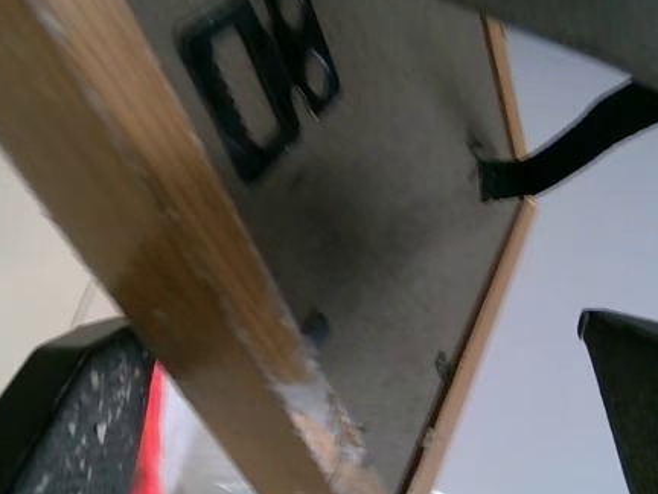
How much depth separates the spot at (274, 168) from the spot at (460, 343) (inches)? A rough figure will do.

Roughly 3 in

distance from camera to the spot at (538, 159) (inches)? A rough figure will do.

Roughly 7 in

The spot at (335, 147) farther than the spot at (0, 424) by (inches)? A rough figure will do.

Roughly 2 in

So how far away from us is the spot at (221, 249) in this picture (inches)? A rough figure will do.

Roughly 3 in

camera to the spot at (424, 130) distance pls
I need it in inches. A rough figure will do.

Roughly 6 in

Distance from the spot at (221, 249) to the spot at (335, 147) (inches)? A rough figure will do.

Roughly 2 in

Find the distance between the spot at (538, 159) and the spot at (0, 424). I need it in inches. A rough figure will do.

Roughly 6 in

Please give distance of the spot at (274, 168) from the spot at (424, 130). I need it in inches. A rough figure will do.

Roughly 3 in

